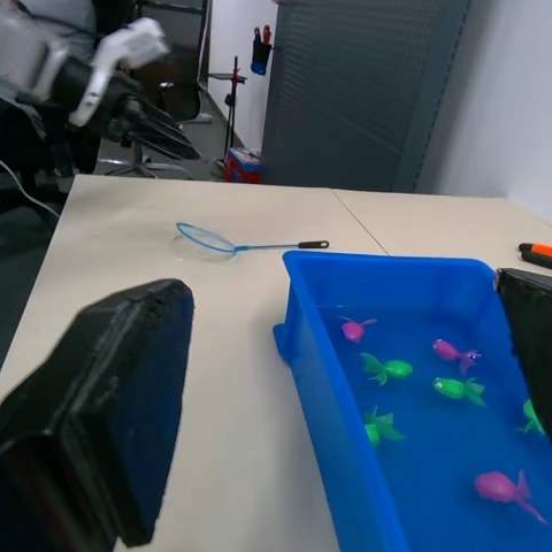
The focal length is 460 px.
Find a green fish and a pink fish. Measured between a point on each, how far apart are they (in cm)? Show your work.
Green fish: pixel (396, 368), depth ≈ 35.5 cm
Pink fish: pixel (447, 351), depth ≈ 38.3 cm
Gap across the image ≈ 4.9 cm
Depth gap = 38.3 − 35.5 = 2.8 cm
Total distance = √(gap across the image² + depth gap²) = √(4.9² + 2.8²) = 5.6 cm
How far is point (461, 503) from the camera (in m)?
0.269
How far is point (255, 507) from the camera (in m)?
0.257
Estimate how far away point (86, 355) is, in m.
0.063
